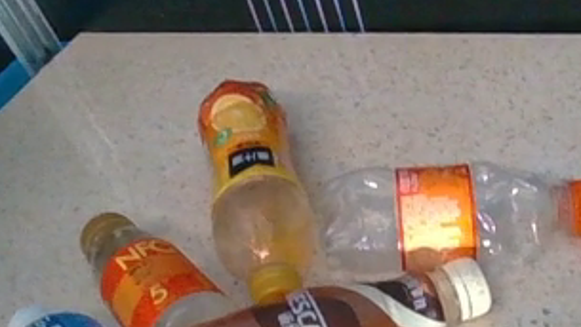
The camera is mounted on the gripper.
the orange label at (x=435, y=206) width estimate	40 mm.
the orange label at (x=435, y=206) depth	401 mm.
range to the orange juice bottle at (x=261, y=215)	440 mm.
